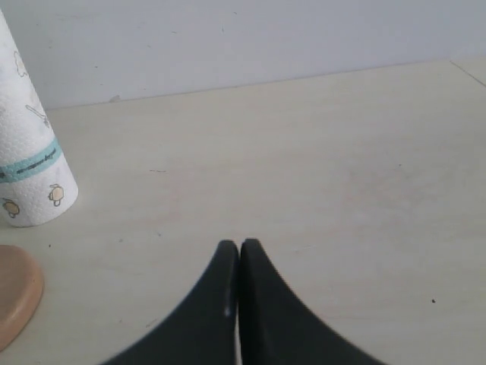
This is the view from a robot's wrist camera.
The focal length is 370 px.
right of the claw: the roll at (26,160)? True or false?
False
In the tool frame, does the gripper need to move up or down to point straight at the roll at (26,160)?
down
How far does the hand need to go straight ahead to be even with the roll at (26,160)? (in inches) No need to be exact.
10
